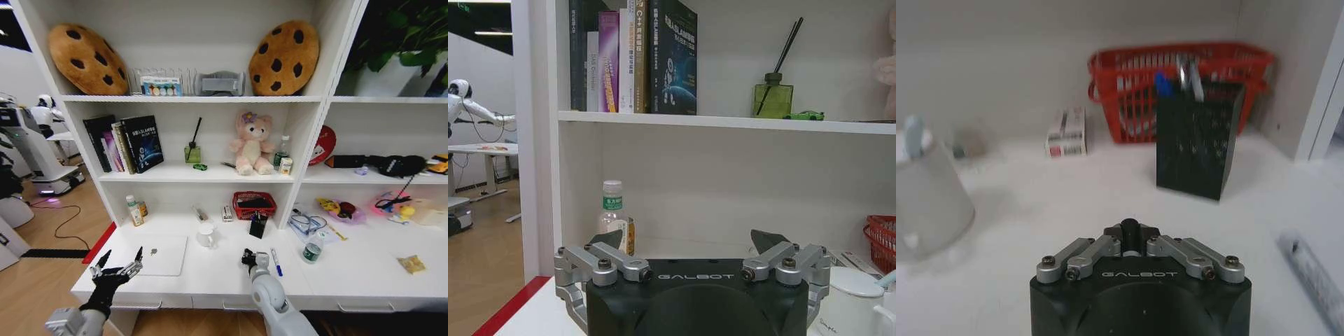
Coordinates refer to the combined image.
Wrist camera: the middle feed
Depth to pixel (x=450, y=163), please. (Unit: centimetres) approx. 316.2cm
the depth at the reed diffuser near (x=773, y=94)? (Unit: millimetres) approx. 667mm
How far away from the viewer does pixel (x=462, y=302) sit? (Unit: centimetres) approx. 163.5cm
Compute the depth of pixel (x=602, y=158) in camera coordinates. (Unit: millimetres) approx. 779mm
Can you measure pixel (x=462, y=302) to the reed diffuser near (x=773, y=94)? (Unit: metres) approx. 2.032m
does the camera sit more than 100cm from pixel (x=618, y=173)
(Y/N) N
